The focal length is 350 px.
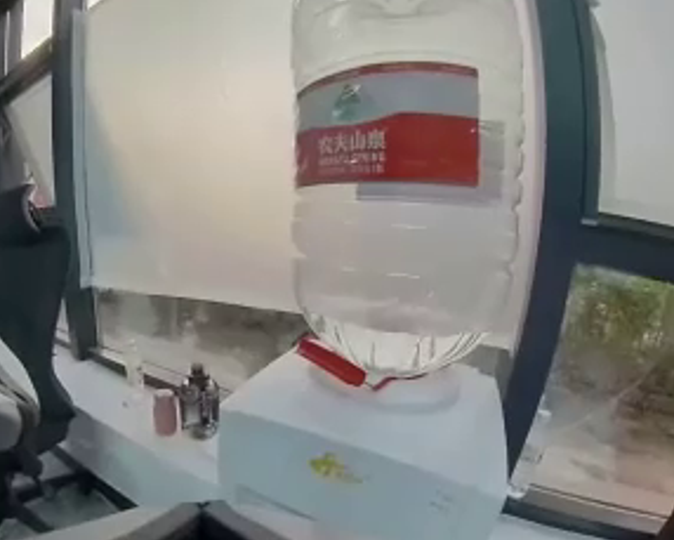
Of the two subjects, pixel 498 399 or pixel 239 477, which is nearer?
pixel 239 477

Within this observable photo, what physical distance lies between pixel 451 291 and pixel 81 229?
1.585 meters

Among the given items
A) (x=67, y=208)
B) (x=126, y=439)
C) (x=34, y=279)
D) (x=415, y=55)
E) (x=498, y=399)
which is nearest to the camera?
(x=415, y=55)

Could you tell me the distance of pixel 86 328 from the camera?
1.370 metres

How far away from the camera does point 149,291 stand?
4.109 feet

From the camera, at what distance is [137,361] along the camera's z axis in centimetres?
112.3

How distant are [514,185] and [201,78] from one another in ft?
3.508

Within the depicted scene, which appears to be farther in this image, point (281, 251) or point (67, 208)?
point (67, 208)

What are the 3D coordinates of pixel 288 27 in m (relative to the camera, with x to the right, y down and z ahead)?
(-0.094, -0.691, 0.944)

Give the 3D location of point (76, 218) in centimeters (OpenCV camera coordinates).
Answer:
(-112.3, -27.6, 129.7)

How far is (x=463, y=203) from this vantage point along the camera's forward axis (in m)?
0.313

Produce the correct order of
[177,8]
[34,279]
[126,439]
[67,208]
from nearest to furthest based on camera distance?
1. [34,279]
2. [126,439]
3. [177,8]
4. [67,208]

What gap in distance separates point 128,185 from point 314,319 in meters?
1.204

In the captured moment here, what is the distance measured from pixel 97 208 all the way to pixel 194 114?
2.128 feet

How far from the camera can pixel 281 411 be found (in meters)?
0.353

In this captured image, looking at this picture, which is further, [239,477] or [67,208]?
[67,208]

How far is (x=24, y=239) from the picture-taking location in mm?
763

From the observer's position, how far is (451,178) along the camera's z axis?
305 mm

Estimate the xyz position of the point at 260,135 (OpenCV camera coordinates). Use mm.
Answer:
(-206, -399, 1020)

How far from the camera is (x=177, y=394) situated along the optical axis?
3.189ft

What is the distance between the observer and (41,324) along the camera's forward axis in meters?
0.755

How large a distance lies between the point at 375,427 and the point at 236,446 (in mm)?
156

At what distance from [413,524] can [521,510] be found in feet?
2.408
